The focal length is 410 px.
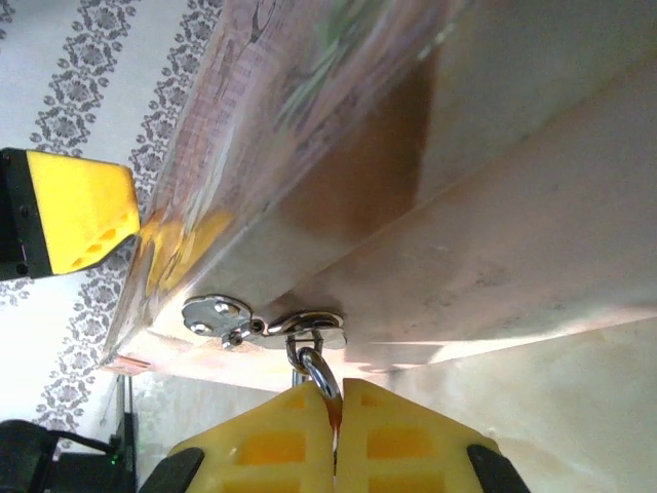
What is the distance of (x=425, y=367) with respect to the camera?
13.2 cm

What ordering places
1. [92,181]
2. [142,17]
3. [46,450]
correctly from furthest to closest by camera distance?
[142,17] > [46,450] > [92,181]

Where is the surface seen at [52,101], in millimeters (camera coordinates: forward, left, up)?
(604, 417, 226)

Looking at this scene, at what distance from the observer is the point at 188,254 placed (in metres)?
0.080

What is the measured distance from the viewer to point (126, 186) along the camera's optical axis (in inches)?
6.50

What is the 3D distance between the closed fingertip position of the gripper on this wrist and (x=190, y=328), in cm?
3.6

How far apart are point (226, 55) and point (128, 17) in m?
0.644

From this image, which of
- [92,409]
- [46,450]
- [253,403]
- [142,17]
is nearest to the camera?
[253,403]

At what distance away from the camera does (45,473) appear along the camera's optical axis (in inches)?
15.04

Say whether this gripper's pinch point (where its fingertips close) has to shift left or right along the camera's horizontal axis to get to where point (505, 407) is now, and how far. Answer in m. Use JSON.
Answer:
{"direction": "right", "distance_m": 0.045}

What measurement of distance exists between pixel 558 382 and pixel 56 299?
0.744 metres

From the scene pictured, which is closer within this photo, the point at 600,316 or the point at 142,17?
the point at 600,316

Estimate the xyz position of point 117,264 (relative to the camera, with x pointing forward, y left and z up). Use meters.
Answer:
(0.679, 0.357, -0.023)

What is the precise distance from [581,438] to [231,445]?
76 millimetres

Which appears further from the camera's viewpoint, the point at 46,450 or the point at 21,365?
the point at 21,365

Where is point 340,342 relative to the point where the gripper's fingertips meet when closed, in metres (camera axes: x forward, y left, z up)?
(0.010, -0.002, 0.012)

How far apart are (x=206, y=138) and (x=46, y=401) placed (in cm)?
75.4

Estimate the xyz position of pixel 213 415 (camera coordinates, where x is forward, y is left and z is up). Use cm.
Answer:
(27.6, 7.9, -11.3)

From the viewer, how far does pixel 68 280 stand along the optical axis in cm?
65.1

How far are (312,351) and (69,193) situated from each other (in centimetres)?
14.4

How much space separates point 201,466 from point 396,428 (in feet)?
0.109

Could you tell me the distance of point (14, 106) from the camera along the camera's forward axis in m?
0.585

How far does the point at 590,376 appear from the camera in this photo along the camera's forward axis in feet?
0.295

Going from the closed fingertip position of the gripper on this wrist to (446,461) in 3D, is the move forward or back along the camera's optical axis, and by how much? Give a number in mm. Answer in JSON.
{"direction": "back", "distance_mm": 34}

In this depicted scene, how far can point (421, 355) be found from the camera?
0.121 meters

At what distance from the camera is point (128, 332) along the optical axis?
12.0 centimetres

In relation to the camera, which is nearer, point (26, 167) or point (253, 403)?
point (26, 167)
